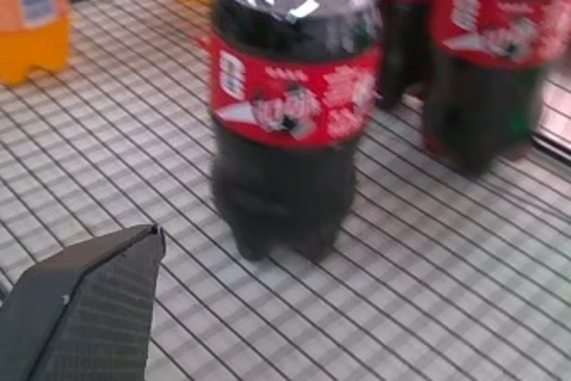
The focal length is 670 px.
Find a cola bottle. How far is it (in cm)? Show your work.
Pixel: (298, 56)
Opposite edges: (211, 44), (379, 44)
Size in pixels = 379 - 211 = 168 px
True size: about 6.0 cm
Depth = focal length * true size / size in pixels = 670 * 6.0 / 168 = 23.9 cm
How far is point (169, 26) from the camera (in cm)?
44.9
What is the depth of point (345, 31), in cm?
23.0
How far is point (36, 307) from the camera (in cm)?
7.0
